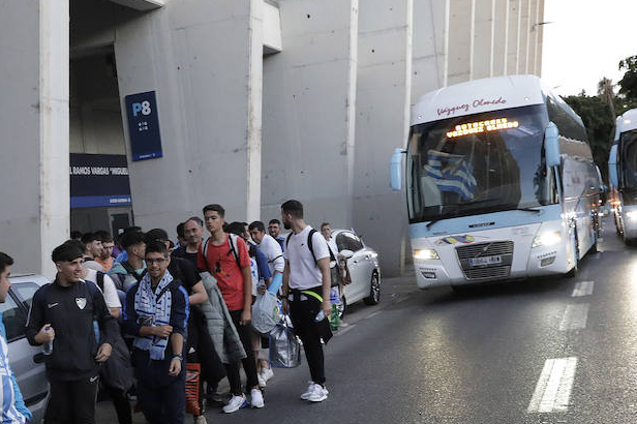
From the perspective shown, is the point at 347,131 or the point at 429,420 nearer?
the point at 429,420

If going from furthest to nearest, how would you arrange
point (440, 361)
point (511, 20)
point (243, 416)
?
point (511, 20) > point (440, 361) > point (243, 416)

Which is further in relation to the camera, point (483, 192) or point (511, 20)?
point (511, 20)

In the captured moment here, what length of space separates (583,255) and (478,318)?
26.9ft

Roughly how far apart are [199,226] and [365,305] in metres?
9.15

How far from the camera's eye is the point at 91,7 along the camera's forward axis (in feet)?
54.3

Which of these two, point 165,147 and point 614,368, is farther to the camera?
point 165,147

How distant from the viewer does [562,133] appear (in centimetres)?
1677

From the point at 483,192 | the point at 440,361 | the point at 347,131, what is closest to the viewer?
the point at 440,361

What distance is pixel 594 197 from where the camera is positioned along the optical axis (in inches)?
878

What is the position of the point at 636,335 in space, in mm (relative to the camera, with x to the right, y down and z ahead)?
(3531, 1402, 9933)

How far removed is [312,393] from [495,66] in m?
34.6

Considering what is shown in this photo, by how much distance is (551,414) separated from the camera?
6867mm

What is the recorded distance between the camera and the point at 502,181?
14.8m

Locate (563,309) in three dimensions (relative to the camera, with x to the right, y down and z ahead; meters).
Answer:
(3.47, 1.42, 12.65)

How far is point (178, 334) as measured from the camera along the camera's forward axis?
6221mm

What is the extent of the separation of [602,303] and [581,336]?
284 centimetres

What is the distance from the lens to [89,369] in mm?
6012

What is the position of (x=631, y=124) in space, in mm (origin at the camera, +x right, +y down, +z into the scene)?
(7748, -2095, 22828)

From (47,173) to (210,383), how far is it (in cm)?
463

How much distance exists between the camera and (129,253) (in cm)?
755

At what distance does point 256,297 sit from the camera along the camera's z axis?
8.90 meters

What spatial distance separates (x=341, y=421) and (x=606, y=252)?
1764cm
